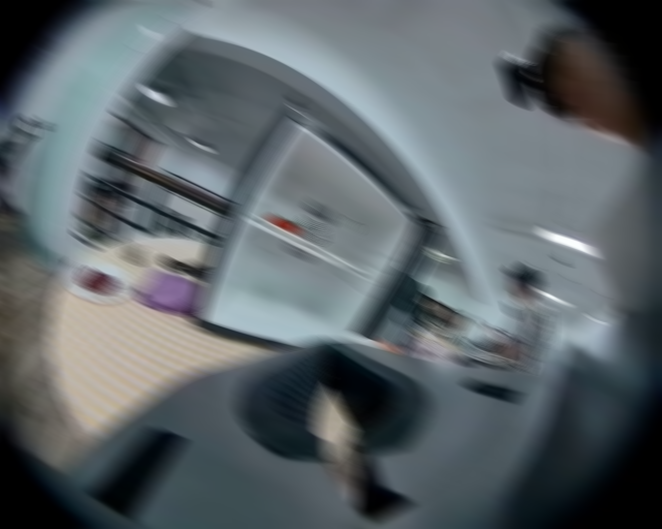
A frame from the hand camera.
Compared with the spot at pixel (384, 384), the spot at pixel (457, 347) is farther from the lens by 3964 millimeters.
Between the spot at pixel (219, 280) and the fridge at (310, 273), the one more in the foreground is the spot at pixel (219, 280).
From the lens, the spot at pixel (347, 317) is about 459 millimeters away.
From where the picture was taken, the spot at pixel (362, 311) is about 412 millimeters away.
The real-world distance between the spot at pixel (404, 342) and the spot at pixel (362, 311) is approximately 800 millimeters.
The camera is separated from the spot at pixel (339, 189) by 389 millimeters.
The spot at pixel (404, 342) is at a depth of 949 millimeters.
